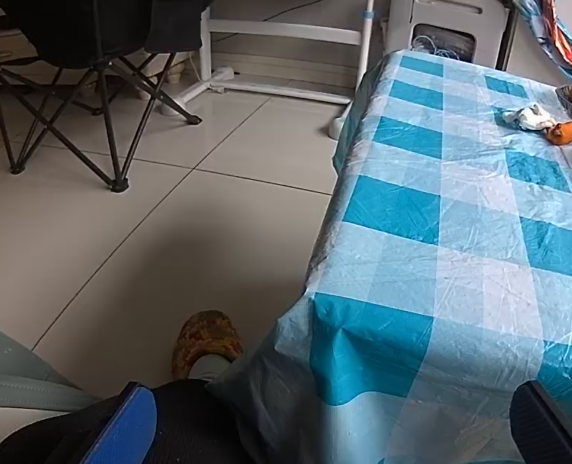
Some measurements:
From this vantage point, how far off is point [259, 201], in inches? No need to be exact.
Its depth is about 41 in.
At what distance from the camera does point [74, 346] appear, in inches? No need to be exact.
It's about 27 in away.
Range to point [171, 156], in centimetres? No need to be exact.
The camera is 120 cm from point [171, 156].
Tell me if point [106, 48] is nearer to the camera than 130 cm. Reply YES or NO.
YES
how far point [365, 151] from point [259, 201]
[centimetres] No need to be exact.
Around 73 cm.
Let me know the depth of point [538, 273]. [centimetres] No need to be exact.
Estimated at 22 cm.
